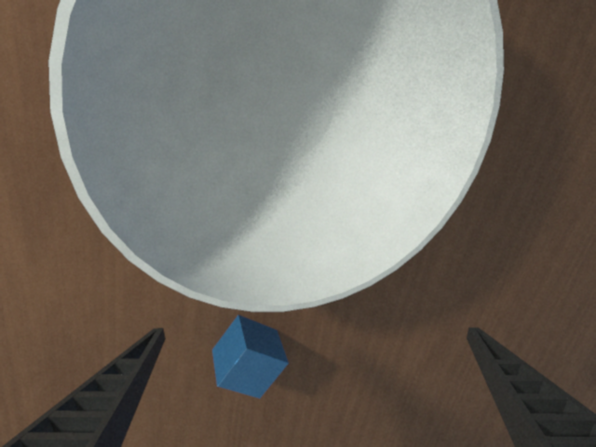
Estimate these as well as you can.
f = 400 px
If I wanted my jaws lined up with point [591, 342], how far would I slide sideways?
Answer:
Right 10.2 in.
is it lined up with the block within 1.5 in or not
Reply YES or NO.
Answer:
NO.
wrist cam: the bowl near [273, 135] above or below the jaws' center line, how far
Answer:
Up 2.0 in.
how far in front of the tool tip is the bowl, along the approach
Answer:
Around 3.1 in.
